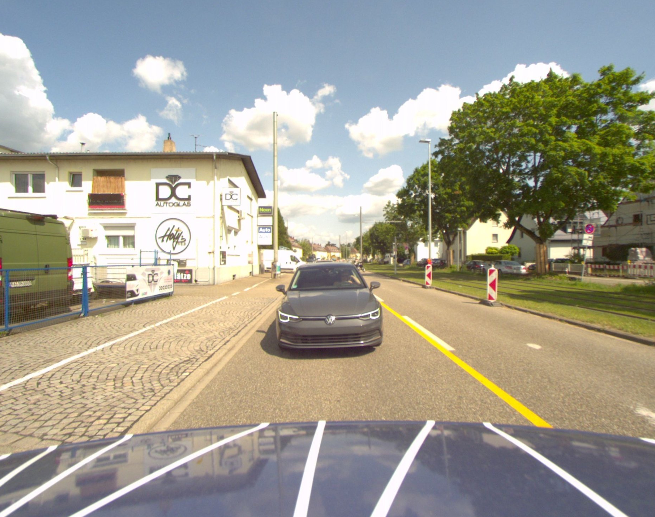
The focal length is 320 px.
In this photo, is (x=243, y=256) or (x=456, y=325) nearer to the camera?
(x=456, y=325)

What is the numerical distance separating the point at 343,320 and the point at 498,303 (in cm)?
833

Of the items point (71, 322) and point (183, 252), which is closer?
point (71, 322)

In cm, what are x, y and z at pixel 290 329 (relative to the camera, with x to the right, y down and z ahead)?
(-58, 110, 503)

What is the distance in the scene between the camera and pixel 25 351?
18.1ft

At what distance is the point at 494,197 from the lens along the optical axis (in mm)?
24094

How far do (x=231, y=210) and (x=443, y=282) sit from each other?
14232 millimetres

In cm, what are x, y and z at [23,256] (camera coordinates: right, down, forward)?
(-691, -5, 721)

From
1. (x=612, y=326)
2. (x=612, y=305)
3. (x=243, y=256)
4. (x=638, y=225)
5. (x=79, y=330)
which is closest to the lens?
(x=79, y=330)

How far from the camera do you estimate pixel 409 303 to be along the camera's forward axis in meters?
11.3

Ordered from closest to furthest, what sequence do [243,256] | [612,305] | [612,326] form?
[612,326]
[612,305]
[243,256]

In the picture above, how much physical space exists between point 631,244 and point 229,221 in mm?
34853

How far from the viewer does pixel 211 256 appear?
1783 centimetres

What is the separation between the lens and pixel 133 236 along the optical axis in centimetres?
1792

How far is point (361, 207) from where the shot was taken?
52.8 meters

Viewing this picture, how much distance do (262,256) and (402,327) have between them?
78.2 feet

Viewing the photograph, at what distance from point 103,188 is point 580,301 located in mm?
22834

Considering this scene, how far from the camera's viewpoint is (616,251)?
2982 cm

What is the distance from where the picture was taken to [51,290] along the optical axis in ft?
23.0

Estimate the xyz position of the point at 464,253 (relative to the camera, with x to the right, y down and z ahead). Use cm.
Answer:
(2595, -87, 6138)

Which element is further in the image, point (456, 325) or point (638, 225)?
point (638, 225)

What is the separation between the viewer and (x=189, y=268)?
17.8 m

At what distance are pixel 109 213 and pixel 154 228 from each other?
2.55 m
